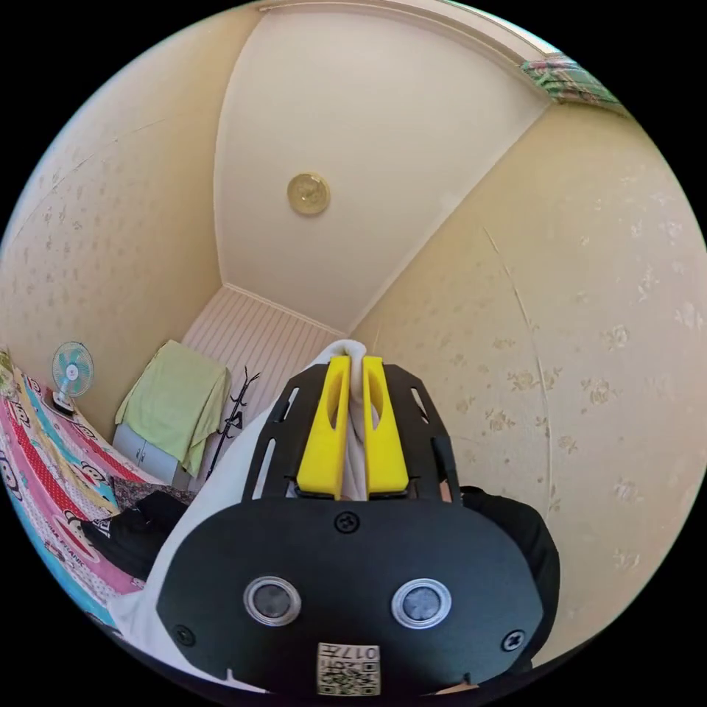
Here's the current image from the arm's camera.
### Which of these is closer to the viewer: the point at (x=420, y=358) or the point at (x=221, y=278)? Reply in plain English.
The point at (x=420, y=358) is closer to the camera.

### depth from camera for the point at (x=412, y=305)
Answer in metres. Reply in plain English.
Looks like 1.79 m.

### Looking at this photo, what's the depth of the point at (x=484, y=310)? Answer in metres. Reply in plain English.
Maybe 0.98 m.

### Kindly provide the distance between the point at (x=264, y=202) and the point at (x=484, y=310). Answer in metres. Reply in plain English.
Somewhere around 2.39 m.

